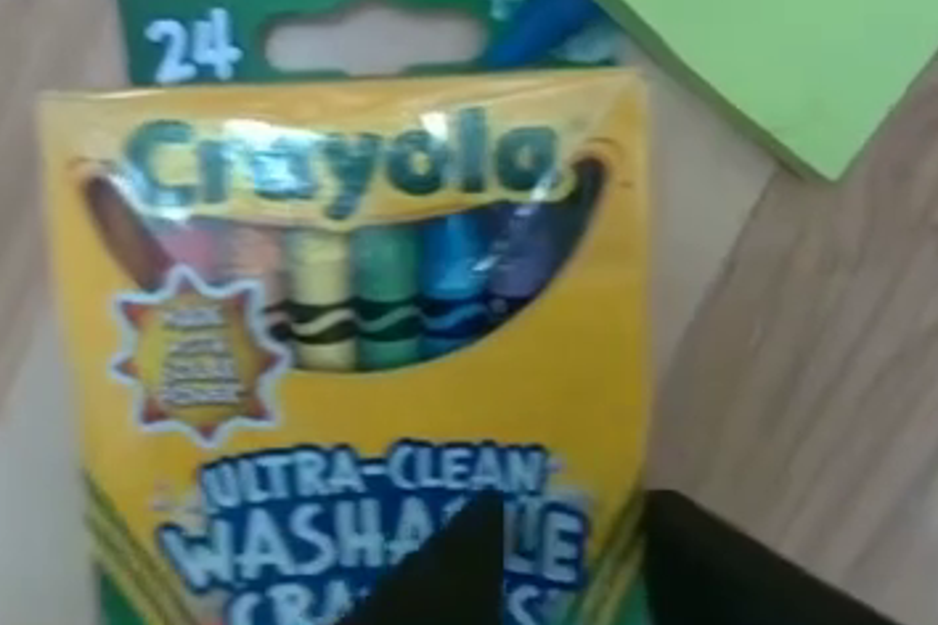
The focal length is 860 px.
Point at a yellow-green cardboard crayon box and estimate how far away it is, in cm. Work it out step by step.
Position in the image: (343, 374)
Opposite edges: (79, 452), (646, 439)
Apparent size = sqrt((646 - 79)**2 + (452 - 439)**2) = 567 px
True size ~ 6.7 cm
Depth = focal length * true size / apparent size = 860 * 6.7 / 567 = 10.2 cm
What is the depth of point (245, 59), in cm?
11.9
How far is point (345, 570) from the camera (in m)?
0.10
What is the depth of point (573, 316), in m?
0.10
